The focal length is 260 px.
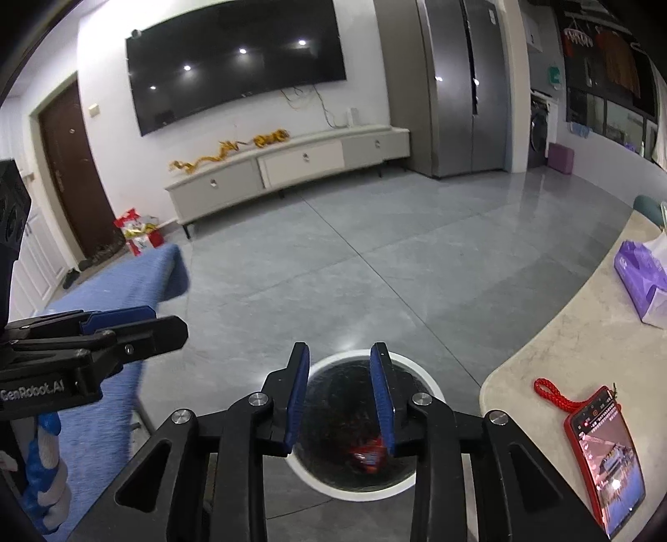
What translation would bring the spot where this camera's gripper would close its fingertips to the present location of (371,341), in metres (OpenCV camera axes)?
(0.093, 0.131, 0.615)

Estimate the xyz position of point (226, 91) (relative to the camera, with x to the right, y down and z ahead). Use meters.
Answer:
(-0.762, -1.308, 1.253)

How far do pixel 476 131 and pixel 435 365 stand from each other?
1.90 meters

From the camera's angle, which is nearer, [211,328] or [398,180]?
[211,328]

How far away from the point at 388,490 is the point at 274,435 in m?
0.28

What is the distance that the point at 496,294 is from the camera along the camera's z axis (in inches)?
31.67

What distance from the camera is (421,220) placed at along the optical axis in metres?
1.27

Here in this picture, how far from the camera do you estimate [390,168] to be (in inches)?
80.15

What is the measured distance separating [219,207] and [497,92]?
2.39 meters

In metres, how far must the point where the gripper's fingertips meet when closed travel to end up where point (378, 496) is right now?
0.25

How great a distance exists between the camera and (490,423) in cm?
6.4

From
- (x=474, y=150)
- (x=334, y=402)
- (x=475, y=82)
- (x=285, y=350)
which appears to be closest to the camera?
(x=334, y=402)

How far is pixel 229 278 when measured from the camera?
108.9 centimetres

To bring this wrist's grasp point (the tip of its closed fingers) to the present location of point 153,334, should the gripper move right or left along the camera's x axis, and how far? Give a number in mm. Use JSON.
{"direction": "left", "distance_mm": 95}

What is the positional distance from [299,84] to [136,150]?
1.27 metres

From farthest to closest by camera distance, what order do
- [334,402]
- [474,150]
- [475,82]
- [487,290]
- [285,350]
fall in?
[474,150], [475,82], [487,290], [285,350], [334,402]

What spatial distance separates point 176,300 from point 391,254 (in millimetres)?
1000

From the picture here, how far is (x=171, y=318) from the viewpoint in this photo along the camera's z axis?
114 millimetres

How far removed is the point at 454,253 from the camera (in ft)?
3.35

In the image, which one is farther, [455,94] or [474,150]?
[474,150]

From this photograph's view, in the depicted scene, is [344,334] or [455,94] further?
[455,94]

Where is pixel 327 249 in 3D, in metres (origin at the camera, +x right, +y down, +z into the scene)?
(-0.054, -0.160, 1.160)

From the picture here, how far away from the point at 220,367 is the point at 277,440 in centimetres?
78.5

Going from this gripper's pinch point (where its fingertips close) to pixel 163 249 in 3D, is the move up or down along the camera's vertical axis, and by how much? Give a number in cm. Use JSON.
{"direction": "up", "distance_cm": 9.6}

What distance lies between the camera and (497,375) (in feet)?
0.64

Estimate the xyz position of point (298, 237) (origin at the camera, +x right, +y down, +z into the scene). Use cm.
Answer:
(-20.6, -23.6, 128.1)

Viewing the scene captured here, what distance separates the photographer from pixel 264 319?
86.6cm
